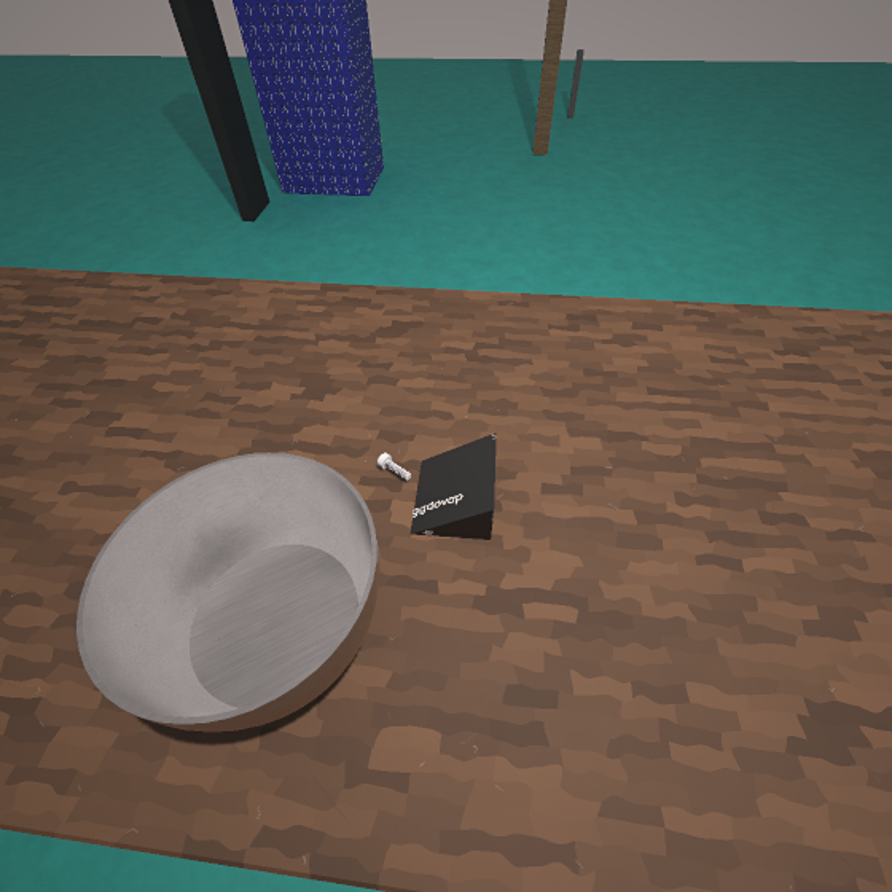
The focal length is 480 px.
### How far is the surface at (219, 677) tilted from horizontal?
0 degrees

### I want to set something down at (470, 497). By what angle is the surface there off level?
34 degrees

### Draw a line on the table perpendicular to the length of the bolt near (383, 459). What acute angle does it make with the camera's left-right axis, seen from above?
50 degrees

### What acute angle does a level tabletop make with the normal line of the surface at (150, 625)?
18 degrees

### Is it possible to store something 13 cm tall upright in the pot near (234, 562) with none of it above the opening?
no

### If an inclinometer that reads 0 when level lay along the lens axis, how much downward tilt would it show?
50 degrees

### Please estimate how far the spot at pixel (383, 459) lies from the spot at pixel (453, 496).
7 cm

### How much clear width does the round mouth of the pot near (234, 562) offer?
14 cm

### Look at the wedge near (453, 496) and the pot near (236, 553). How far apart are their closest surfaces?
4 cm

